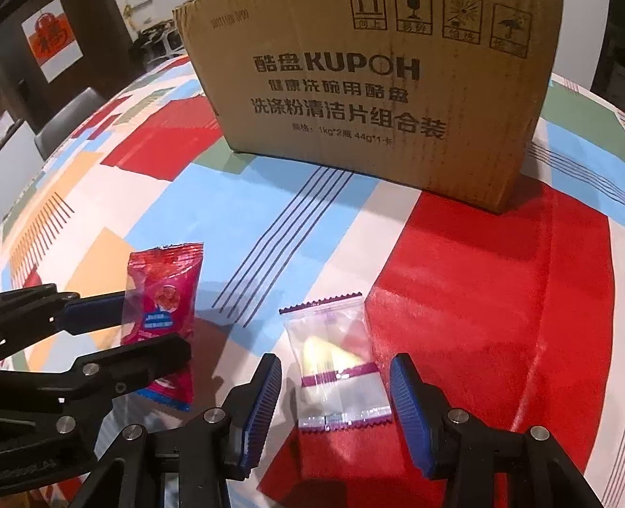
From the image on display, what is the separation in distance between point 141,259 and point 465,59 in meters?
0.187

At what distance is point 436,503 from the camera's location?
0.085 metres

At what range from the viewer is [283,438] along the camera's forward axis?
118 mm

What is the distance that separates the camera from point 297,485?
104 millimetres

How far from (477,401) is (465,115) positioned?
0.143 meters

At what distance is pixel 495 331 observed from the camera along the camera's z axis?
12.6 cm

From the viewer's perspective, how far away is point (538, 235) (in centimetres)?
15.0

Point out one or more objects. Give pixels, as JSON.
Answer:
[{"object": "clear pack", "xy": [336, 367]}]

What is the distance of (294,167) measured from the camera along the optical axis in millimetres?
226

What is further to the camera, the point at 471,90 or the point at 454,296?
the point at 454,296

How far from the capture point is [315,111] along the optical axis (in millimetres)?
174

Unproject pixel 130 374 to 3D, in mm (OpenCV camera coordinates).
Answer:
(-70, 43, 87)

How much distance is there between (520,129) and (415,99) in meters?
0.057

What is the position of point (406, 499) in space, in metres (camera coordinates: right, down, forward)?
(0.040, 0.109, 0.090)

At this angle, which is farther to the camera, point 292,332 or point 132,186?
point 132,186

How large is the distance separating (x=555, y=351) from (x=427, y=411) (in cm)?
10.3

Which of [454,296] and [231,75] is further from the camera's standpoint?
[231,75]

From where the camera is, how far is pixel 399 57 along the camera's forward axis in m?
0.115
